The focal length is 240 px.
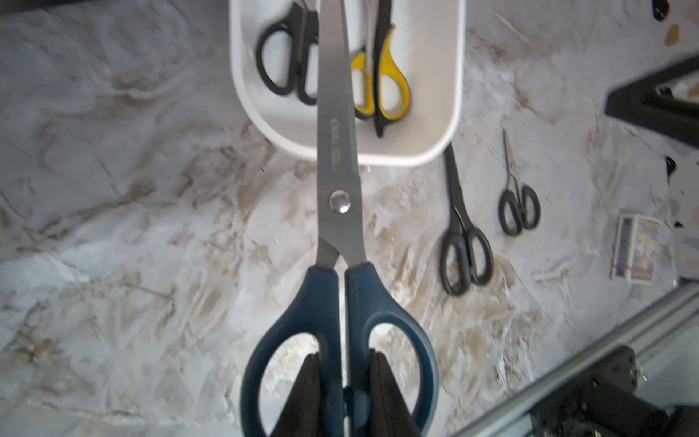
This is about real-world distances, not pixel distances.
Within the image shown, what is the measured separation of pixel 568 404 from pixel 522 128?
1.113ft

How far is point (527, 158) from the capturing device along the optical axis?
0.962 feet

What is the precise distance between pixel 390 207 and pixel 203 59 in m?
0.195

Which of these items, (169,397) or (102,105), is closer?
(102,105)

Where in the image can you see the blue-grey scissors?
[340, 211]

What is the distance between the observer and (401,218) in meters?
0.247

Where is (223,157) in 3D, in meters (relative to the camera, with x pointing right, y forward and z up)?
(-0.099, 0.199, 0.050)

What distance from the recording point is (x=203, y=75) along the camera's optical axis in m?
0.192

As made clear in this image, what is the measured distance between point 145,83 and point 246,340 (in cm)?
20.3

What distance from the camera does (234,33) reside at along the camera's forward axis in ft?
0.461

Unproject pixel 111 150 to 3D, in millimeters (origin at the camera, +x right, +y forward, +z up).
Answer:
(-170, 177, 50)

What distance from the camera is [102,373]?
18.2 cm

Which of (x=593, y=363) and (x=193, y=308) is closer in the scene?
(x=193, y=308)

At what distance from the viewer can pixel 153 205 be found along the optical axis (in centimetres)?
18.6

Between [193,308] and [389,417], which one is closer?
[389,417]

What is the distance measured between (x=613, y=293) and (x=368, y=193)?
1.327 feet

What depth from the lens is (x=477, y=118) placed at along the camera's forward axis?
269 millimetres

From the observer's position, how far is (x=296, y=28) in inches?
8.03
